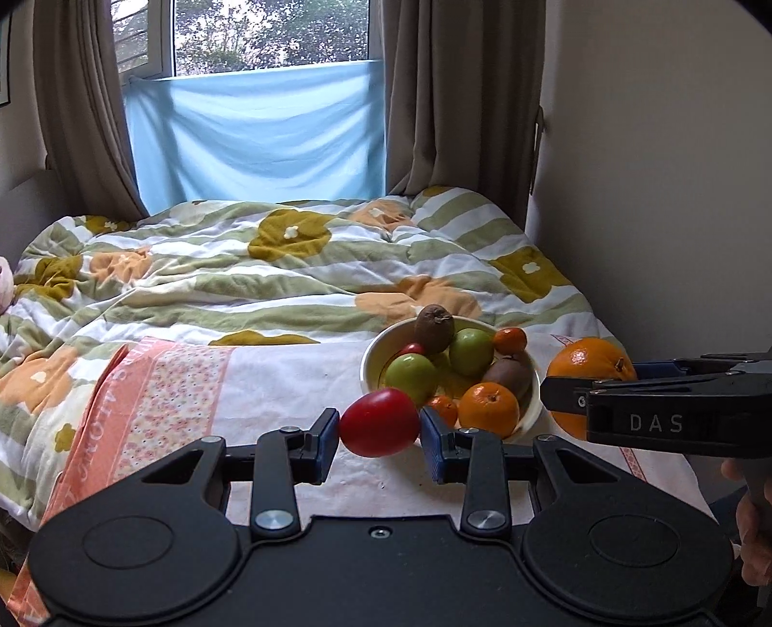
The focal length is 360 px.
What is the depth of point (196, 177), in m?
1.342
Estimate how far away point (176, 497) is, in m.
0.063
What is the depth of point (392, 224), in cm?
114.8
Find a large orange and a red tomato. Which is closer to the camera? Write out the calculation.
Large orange: pixel (489, 405), depth ~ 30.8 cm
Red tomato: pixel (381, 423), depth ~ 13.9 cm
Comparison: 13.9 < 30.8
Closer to the camera: red tomato
